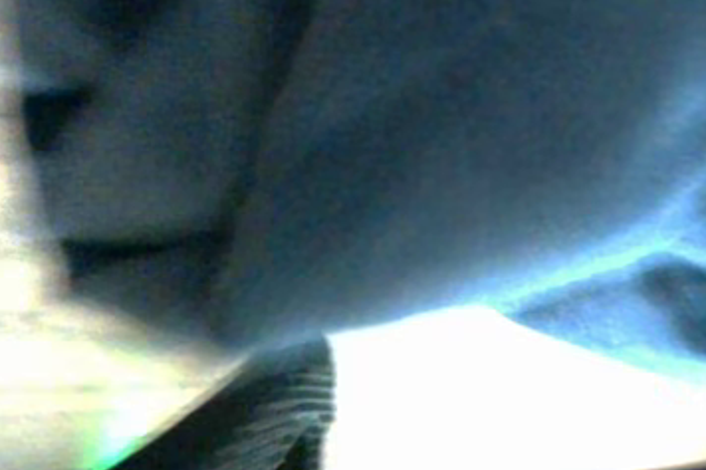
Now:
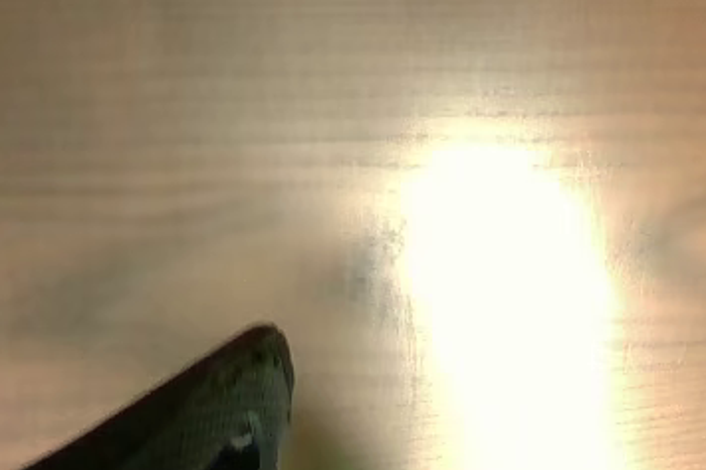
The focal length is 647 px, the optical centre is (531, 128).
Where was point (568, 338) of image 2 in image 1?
[385, 374]
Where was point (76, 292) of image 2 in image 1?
out of view
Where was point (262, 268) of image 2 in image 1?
out of view
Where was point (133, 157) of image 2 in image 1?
out of view
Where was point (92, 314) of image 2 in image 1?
out of view
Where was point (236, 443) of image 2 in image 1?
on the gripper
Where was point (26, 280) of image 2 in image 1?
out of view
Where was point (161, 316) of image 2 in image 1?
out of view
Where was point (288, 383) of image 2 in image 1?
on the gripper
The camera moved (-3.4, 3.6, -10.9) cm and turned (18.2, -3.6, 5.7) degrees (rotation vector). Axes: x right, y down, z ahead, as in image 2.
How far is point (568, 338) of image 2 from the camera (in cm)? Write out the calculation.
Match in image 1: (385, 374)
Lens distortion: small
With the camera's turn undone = (385, 374) rotated by (-18.2, 3.6, -5.7) degrees = (443, 662)
Parallax in y = 662 − 338 = 324 px
Pixels from centre = 662 − 128 = 534 px
Depth = (focal length × move down − pixels from centre × move ahead) ÷ parallax = (647 × 3.6 − 534 × (-10.9)) ÷ 324 = (2329.2 − (-5820.6)) ÷ 324 = 8149.8 ÷ 324 = 25.2 cm
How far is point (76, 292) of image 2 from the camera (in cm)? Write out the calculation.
Match in image 1: out of view, so can't triangulate
Estimated depth ≈ 20.8 cm
